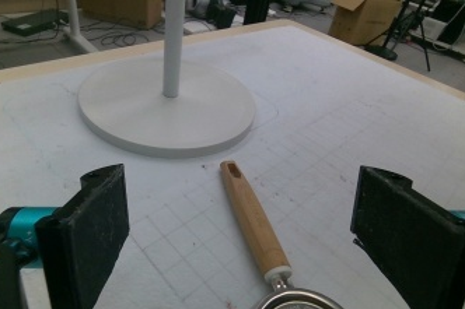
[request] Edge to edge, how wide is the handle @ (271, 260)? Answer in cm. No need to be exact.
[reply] The width of the handle @ (271, 260) is 2cm.
